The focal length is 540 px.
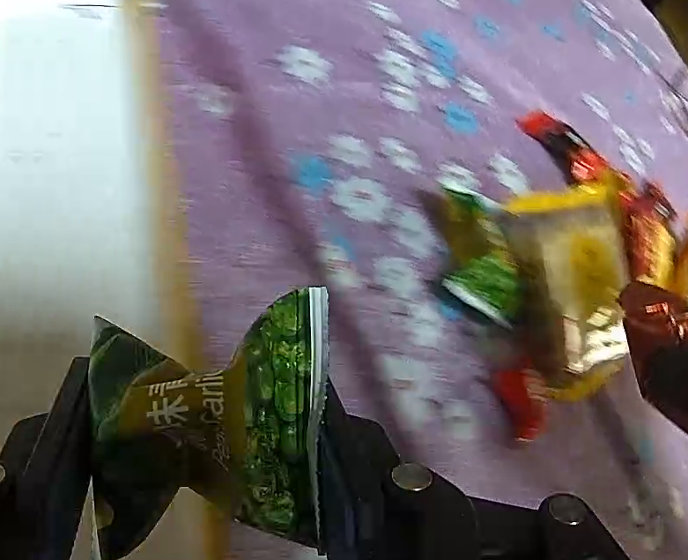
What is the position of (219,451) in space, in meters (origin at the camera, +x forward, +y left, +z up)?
(0.089, 0.020, -0.030)

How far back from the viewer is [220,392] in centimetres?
9.2

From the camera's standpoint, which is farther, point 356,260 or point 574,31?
point 574,31

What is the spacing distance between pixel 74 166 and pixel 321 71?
0.15 metres

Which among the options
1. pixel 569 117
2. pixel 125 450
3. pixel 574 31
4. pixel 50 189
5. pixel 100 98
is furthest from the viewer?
pixel 574 31

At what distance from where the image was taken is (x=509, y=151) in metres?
0.32

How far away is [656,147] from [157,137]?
414mm

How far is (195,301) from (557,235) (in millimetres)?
172

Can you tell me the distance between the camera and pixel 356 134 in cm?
27.4

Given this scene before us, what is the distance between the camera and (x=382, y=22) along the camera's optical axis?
33.6 cm

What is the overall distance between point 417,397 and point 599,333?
10.7 cm

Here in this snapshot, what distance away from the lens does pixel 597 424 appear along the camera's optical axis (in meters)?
0.26

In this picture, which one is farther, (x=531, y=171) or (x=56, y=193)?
(x=531, y=171)

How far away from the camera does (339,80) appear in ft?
0.95

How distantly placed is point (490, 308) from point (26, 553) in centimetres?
21.5

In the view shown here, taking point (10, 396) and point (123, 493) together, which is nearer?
point (123, 493)

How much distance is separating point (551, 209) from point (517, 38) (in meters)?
0.22

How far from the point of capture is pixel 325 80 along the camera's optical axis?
28.4cm

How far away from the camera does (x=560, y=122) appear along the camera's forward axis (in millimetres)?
345

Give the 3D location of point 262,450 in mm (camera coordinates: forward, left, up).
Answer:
(89, 13, -29)

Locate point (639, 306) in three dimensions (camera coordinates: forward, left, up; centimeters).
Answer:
(18.3, -11.3, -1.2)

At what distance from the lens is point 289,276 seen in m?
0.23

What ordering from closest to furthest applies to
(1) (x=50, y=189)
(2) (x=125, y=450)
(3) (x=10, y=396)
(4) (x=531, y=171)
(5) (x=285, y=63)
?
(2) (x=125, y=450)
(3) (x=10, y=396)
(1) (x=50, y=189)
(5) (x=285, y=63)
(4) (x=531, y=171)
